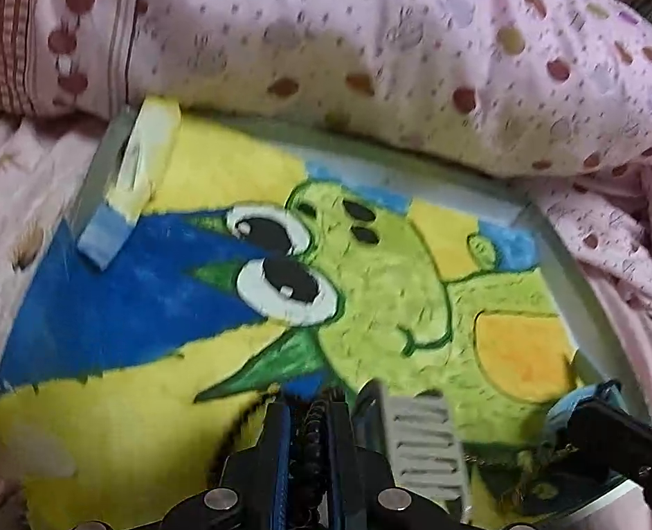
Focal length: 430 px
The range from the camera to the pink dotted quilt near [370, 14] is 19.4 cm.
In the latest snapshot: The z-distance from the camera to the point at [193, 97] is 22.1 cm.
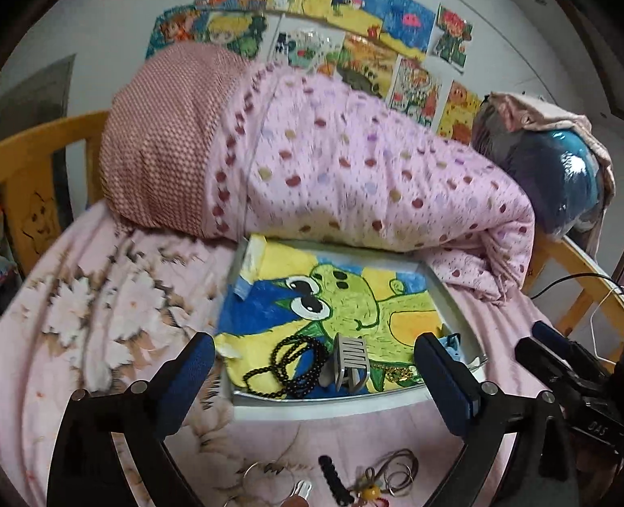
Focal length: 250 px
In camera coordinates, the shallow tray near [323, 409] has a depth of 21.3 cm.
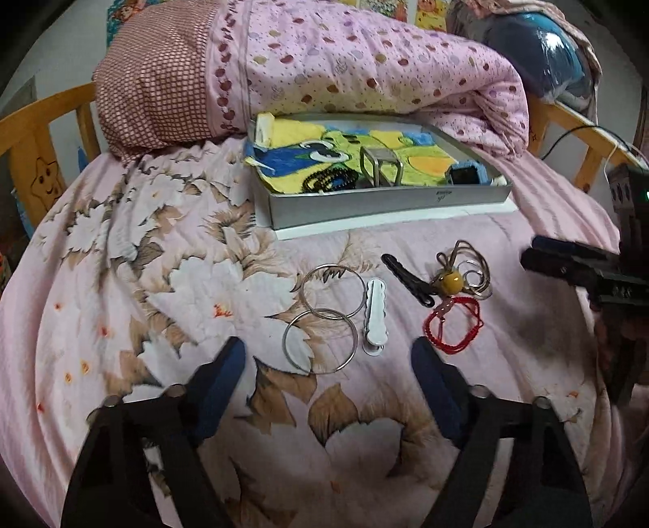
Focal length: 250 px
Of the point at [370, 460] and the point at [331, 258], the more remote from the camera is the point at [331, 258].
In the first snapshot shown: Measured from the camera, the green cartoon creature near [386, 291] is 24.6 cm away.
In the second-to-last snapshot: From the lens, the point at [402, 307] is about 37.4 cm away.
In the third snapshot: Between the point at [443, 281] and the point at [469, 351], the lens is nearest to the point at [469, 351].
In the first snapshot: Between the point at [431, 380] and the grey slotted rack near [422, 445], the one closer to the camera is the grey slotted rack near [422, 445].
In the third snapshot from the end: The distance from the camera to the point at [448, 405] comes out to 14.4 cm.
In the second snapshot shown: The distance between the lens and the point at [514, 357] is 30.1 cm.
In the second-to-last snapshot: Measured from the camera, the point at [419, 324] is 35.1 cm away.
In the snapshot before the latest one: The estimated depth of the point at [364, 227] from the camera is 36.2 cm.
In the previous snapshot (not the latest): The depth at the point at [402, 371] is 27.2 cm.
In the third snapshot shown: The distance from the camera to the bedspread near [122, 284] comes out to 13.7 cm.
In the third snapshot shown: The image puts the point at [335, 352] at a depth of 14.0 cm.
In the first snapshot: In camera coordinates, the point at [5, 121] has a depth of 22.8 cm.
